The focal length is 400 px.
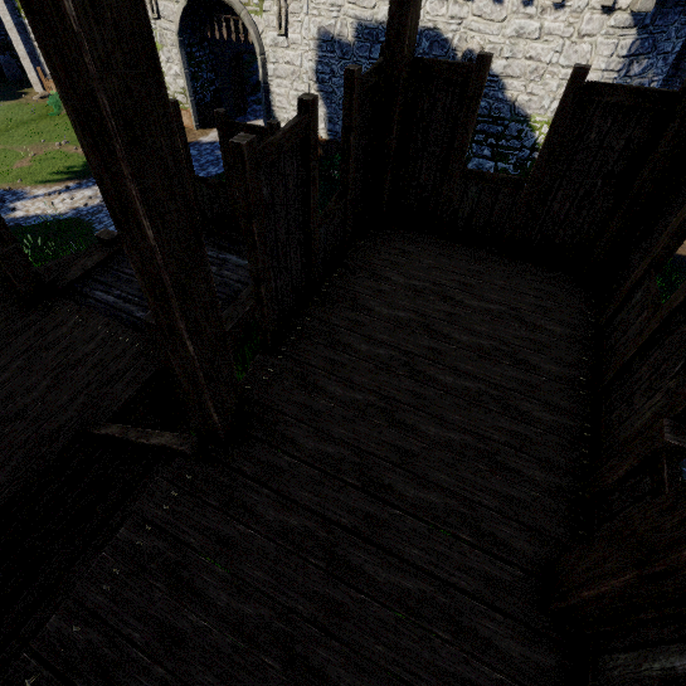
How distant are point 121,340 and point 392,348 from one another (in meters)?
3.99

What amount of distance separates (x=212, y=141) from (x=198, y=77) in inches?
144

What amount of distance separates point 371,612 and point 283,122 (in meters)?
22.4

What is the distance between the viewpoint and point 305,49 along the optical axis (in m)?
17.6

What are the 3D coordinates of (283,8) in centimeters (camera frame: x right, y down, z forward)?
(-257, -1445, 1663)

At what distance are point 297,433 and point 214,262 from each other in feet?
14.9

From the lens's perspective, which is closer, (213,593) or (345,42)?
(213,593)

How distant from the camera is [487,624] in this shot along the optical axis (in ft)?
9.39

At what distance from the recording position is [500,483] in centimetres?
350

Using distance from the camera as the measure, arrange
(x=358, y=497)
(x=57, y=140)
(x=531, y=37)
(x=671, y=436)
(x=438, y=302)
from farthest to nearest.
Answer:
1. (x=57, y=140)
2. (x=531, y=37)
3. (x=438, y=302)
4. (x=358, y=497)
5. (x=671, y=436)

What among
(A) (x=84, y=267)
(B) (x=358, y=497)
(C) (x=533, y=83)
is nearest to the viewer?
(B) (x=358, y=497)

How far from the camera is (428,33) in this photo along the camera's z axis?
15457 mm

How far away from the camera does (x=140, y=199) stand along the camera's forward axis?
172 cm

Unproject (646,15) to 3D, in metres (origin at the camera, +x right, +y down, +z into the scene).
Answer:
(9.81, -10.62, 13.17)

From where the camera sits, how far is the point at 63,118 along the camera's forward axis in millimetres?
23250

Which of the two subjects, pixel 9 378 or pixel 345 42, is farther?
pixel 345 42

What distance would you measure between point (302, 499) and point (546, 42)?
18.0 m

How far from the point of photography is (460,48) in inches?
607

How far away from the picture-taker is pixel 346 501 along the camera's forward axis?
131 inches

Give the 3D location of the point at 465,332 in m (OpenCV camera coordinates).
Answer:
(1.36, -0.12, 4.60)

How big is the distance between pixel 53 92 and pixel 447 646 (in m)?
32.5

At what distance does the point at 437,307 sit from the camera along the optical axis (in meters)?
4.85

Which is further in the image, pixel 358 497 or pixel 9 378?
pixel 9 378
